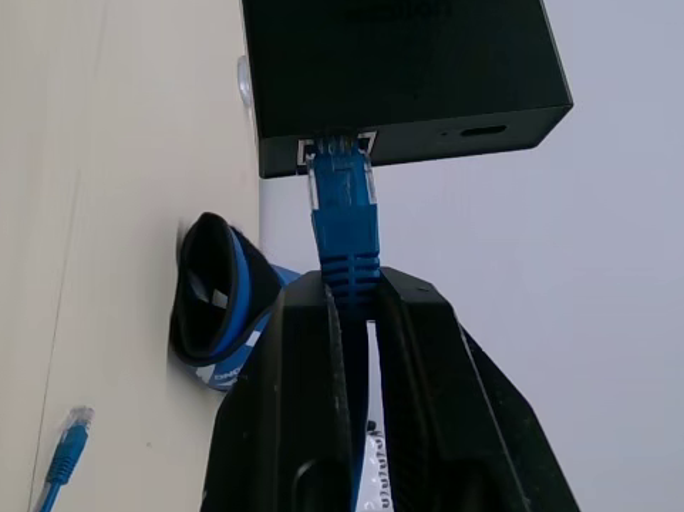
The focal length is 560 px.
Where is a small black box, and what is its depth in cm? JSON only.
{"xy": [364, 41], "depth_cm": 9.7}
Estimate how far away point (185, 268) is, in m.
0.44
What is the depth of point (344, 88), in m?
0.10
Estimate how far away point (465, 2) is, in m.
0.10
